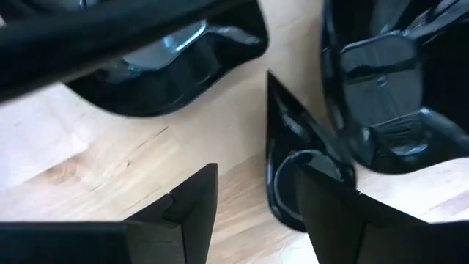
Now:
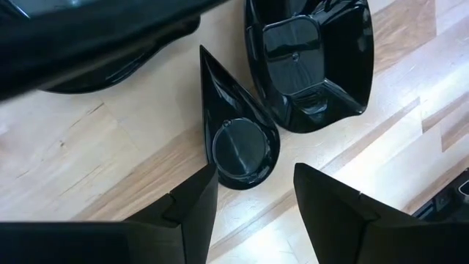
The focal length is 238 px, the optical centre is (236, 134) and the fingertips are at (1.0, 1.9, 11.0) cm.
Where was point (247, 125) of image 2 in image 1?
[317, 157]
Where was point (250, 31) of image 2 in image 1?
[326, 53]
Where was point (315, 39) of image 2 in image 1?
[409, 58]
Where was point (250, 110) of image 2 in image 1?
[320, 141]
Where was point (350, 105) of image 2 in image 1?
[463, 144]
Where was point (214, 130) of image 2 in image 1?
[278, 161]
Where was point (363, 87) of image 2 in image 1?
out of view
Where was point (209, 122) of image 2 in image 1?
[272, 152]
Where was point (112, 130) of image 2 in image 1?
[174, 154]
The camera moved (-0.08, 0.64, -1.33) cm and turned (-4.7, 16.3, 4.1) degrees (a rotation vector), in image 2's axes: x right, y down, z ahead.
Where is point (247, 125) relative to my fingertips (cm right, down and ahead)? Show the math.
Match in image 1: (317, 157)
Lens distortion: small
Corrected for the turn = (317, 157) rotated by (4.7, -16.3, -4.1) degrees = (247, 133)
Disparity in y = 133 - 125 = 8 px, too small to triangulate
Depth ≈ 13.5 cm
Right of the camera = (x - centre x) × depth / focal length = (247 - 236) × 13.5 / 238 = 0.6 cm
Down from the camera = (y - centre y) × depth / focal length = (125 - 134) × 13.5 / 238 = -0.5 cm
From the fingertips = (right, down, depth) - fingertips = (0.6, -0.5, 13.5) - (1.0, 1.9, 11.0) = (-0.4, -2.4, 2.5) cm
Is that point where the fingertips would close? no
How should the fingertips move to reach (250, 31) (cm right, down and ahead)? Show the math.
Match in image 1: (326, 53)
Lens distortion: small
Corrected for the turn = (326, 53) rotated by (4.7, -16.3, -4.1) degrees = (250, 32)
Disparity in y = 32 - 31 = 1 px, too small to triangulate
Depth ≈ 12.9 cm
Right of the camera = (x - centre x) × depth / focal length = (250 - 236) × 12.9 / 238 = 0.8 cm
Down from the camera = (y - centre y) × depth / focal length = (31 - 134) × 12.9 / 238 = -5.6 cm
From the fingertips = (right, down, depth) - fingertips = (0.8, -5.6, 12.9) - (1.0, 1.9, 11.0) = (-0.2, -7.5, 1.9) cm
Is that point where the fingertips would close? no
